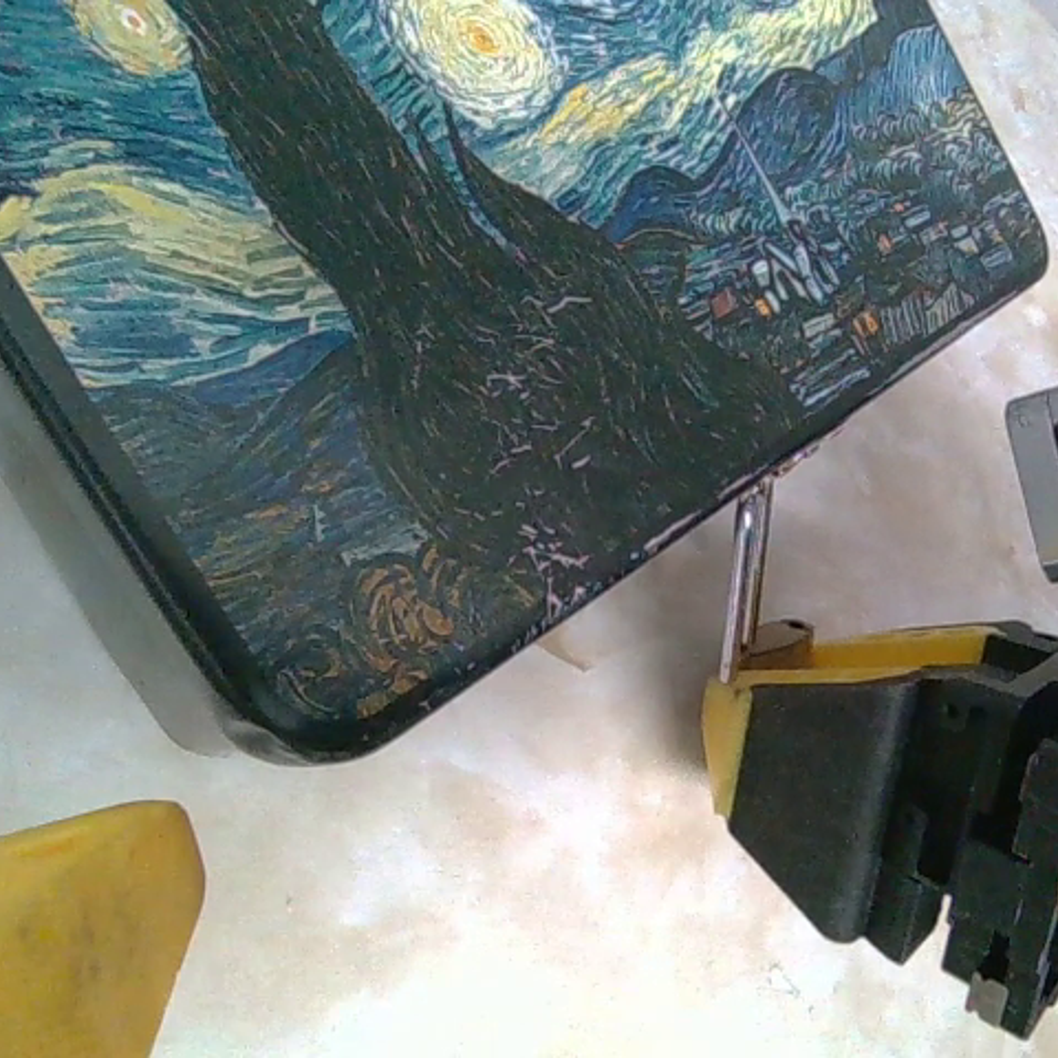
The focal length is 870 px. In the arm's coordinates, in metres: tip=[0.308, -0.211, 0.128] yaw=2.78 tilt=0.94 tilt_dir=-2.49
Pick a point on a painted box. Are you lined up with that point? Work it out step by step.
Painted box: pixel (391, 314)
Where the gripper would land if lowered vertically: (313, 824)
Gap right in the picture ≈ -0.022 m, after correcting for the viewing angle (in raw pixels, the point is right of the landing spot)
Gap up in the picture ≈ 0.073 m
Picture right, in the arm's axes = (cos(yaw), sin(yaw)) = (cos(2.78), sin(2.78)) = (-0.935, 0.354)
Picture up, in the arm's axes = (-sin(yaw), cos(yaw)) = (-0.354, -0.935)
Move = gap right · picture right + gap up · picture up = -0.022 · (-0.935, 0.354) + 0.073 · (-0.354, -0.935) = (-0.005, -0.076) m
New position = tip + move = (0.308, -0.211) + (-0.005, -0.076) = (0.303, -0.287) m
Length of the move = √((-0.005)² + (-0.076)²) = 0.076 m
Lined up (within 0.02 m)? 0.076 ≥ 0.02, so no
